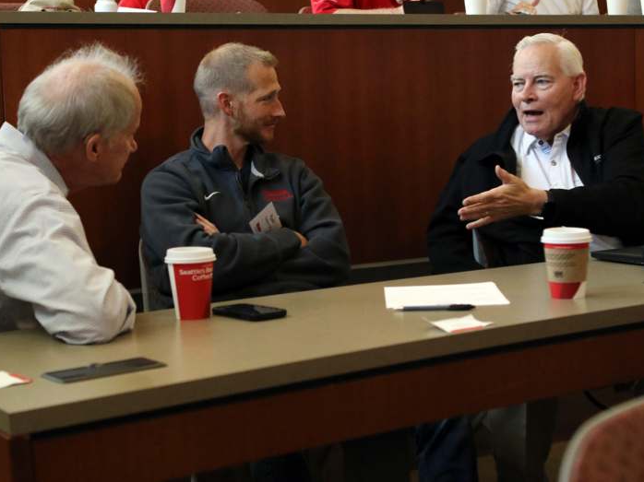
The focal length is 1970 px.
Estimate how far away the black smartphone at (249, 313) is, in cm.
376.7
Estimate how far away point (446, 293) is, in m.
3.997
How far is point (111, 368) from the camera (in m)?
2.975
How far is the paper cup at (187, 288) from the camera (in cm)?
374.6
